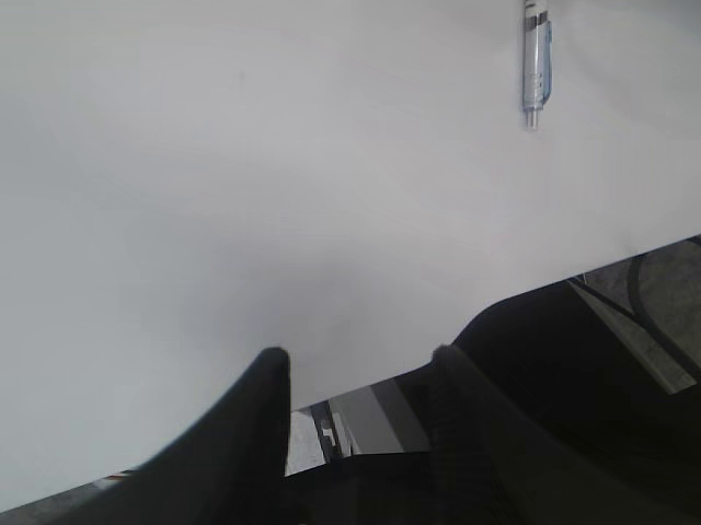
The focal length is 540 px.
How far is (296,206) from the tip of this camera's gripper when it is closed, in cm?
18.9

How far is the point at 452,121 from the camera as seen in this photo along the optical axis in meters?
0.31

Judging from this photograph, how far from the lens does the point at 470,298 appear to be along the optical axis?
325mm

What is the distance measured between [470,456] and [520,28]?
0.901ft

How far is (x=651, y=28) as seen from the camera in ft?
1.04

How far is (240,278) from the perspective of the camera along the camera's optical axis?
300 millimetres

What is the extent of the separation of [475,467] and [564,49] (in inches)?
11.28

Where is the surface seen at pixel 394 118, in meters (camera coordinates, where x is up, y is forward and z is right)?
(0.071, 0.301, 0.025)

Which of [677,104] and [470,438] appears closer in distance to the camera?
[470,438]

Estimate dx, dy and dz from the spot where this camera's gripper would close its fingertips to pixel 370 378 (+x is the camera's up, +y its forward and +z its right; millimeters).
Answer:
(-48, 201, 10)

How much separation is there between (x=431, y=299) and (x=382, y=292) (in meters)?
0.03

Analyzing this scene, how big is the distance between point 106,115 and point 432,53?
175mm

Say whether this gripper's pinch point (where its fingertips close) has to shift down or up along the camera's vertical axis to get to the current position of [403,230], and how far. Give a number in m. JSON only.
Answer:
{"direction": "up", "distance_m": 0.040}

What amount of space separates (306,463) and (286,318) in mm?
931

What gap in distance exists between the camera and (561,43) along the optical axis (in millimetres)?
309

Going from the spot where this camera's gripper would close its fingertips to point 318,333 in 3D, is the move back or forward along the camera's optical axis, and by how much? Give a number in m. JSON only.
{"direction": "forward", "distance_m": 0.191}

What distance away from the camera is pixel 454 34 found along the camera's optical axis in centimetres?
29.9

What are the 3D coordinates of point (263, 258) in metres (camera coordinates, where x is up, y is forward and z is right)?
(-0.008, 0.300, -0.049)

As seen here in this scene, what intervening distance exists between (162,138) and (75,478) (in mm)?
193

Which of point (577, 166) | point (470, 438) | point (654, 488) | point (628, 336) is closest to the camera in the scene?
point (470, 438)

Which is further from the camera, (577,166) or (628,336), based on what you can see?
(628,336)

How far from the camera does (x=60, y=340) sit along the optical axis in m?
0.29

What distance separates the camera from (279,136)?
29.2 centimetres

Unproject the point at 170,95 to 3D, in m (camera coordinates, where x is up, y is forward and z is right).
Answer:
(0.078, 0.280, -0.093)

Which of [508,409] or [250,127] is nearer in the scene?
[508,409]

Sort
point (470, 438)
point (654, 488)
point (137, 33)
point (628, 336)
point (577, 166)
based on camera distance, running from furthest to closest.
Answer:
point (628, 336), point (654, 488), point (577, 166), point (137, 33), point (470, 438)

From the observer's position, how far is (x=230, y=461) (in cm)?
7.5
